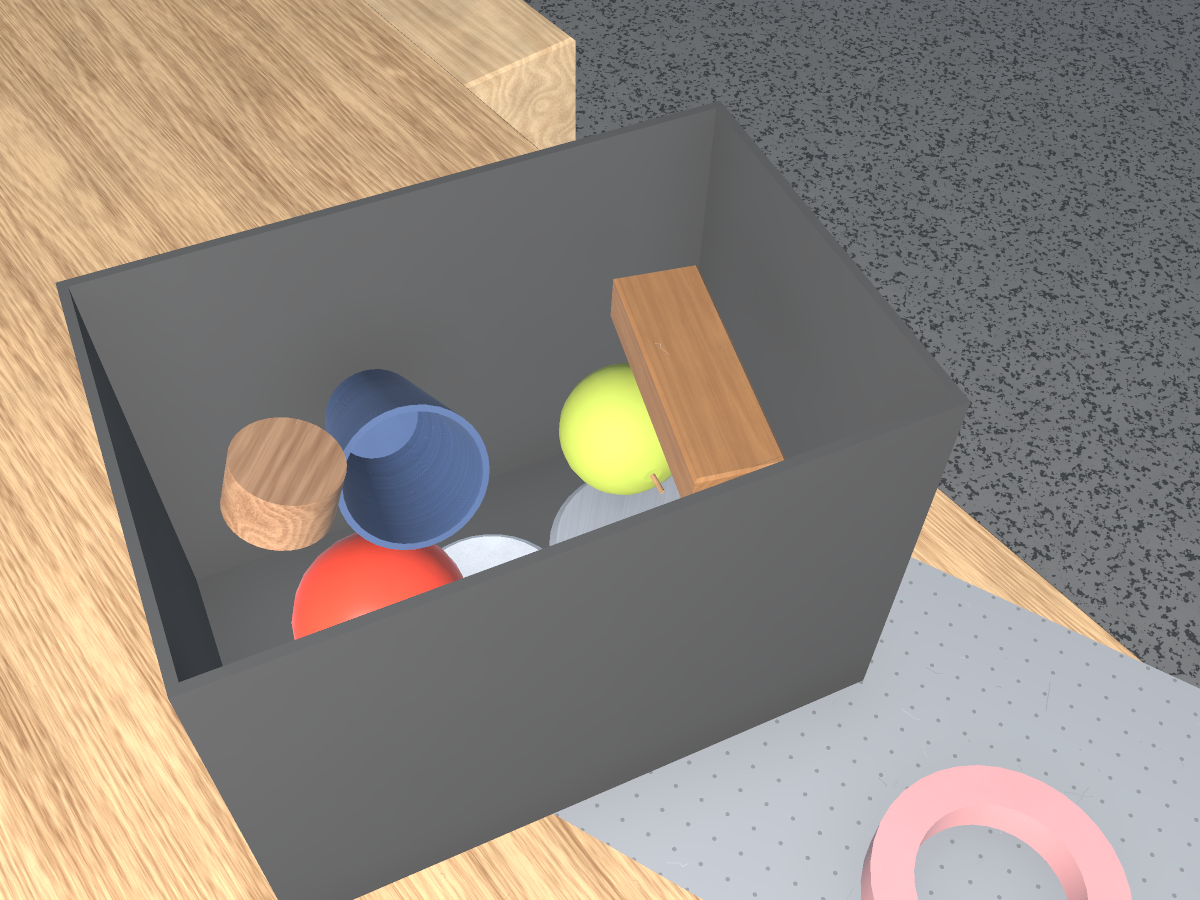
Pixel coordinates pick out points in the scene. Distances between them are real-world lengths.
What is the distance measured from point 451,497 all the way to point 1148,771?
365mm

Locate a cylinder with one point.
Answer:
(282, 483)

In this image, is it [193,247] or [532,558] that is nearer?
[532,558]

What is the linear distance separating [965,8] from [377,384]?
6.523 ft

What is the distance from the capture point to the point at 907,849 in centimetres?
56.4

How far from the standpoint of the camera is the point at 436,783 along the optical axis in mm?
516

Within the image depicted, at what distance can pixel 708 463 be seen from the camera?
20.24 inches

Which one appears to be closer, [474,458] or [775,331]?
[474,458]

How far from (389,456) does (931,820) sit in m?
0.307

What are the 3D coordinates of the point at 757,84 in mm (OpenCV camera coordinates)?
(263, -610, 2095)

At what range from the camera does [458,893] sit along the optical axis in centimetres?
57.3

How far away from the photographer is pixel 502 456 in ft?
2.313

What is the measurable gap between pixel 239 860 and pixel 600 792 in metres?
0.170

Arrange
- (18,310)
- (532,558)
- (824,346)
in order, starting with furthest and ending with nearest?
(18,310) → (824,346) → (532,558)

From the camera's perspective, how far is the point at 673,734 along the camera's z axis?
23.12 inches

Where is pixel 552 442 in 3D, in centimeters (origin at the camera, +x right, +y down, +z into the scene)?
(-2.7, -0.4, 71.5)

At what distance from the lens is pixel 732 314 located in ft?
2.086

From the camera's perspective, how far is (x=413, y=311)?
1.939ft
